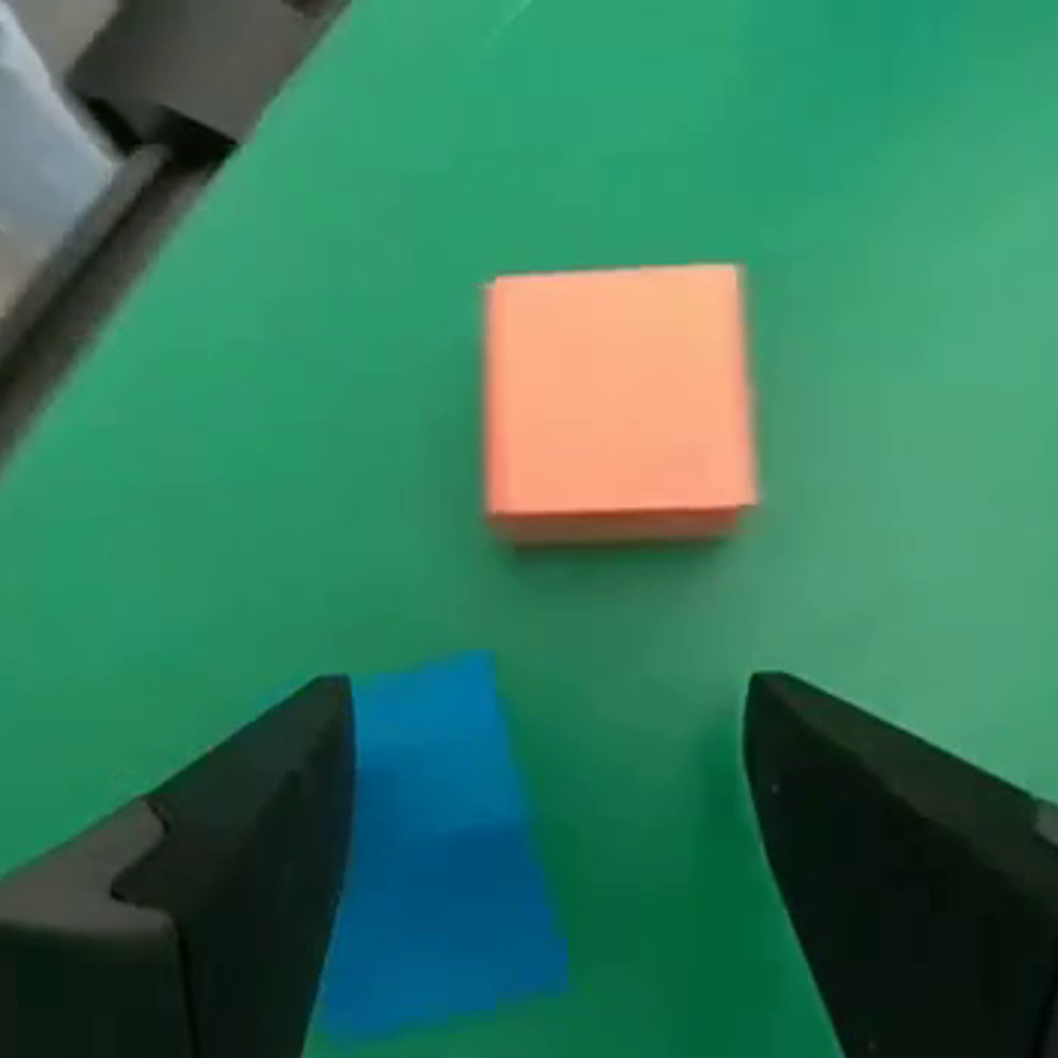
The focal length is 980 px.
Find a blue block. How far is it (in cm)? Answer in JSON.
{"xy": [446, 849], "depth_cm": 11.5}
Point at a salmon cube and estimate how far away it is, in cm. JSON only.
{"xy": [620, 398], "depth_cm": 11.9}
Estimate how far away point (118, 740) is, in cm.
13.3
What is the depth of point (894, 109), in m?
0.144
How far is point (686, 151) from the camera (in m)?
0.147
